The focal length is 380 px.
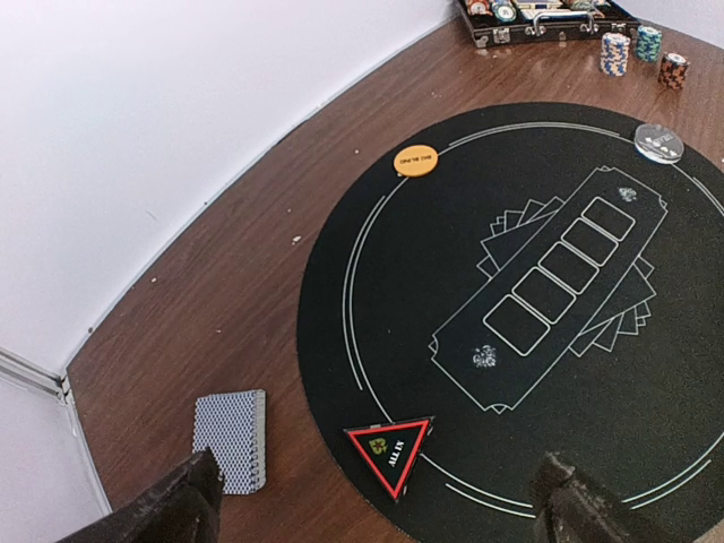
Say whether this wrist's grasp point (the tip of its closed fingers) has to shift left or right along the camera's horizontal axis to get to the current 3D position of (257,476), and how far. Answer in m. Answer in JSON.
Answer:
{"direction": "left", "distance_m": 0.092}

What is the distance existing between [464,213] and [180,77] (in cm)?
38.7

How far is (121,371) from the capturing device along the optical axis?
0.381 metres

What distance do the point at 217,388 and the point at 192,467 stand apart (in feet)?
0.910

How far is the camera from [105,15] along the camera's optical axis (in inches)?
11.27

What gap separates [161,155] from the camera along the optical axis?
0.432 meters

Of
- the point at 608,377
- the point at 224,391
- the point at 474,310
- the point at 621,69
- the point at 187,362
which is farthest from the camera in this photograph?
the point at 621,69

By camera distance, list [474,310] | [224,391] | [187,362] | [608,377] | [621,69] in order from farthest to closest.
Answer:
[621,69] > [187,362] > [224,391] > [474,310] > [608,377]

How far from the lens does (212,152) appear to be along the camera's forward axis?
48.1 cm

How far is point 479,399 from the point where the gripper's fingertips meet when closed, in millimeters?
189

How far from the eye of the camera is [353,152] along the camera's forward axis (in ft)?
1.479

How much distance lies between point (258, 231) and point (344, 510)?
0.311m

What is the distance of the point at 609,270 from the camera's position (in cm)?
28.0

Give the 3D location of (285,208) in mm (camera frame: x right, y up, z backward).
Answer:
(-101, 87, -433)

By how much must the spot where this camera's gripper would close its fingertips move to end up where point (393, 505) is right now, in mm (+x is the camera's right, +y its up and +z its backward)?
(14, -105, -147)

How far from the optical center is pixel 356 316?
1.081ft

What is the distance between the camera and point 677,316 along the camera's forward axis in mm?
241

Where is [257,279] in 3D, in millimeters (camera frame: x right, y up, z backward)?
(-120, 3, -387)

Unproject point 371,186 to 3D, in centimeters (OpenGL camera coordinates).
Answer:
(0.0, 10.6, -40.9)

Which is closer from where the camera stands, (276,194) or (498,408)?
(498,408)

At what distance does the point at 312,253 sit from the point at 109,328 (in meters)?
0.312

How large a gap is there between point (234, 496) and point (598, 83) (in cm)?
63.4

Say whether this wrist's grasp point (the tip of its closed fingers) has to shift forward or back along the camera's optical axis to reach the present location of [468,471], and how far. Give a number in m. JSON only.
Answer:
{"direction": "forward", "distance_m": 0.145}

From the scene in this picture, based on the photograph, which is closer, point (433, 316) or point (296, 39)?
point (433, 316)

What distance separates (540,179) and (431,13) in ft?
1.585

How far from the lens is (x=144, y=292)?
1.441ft

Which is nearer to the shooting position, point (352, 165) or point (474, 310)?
point (474, 310)
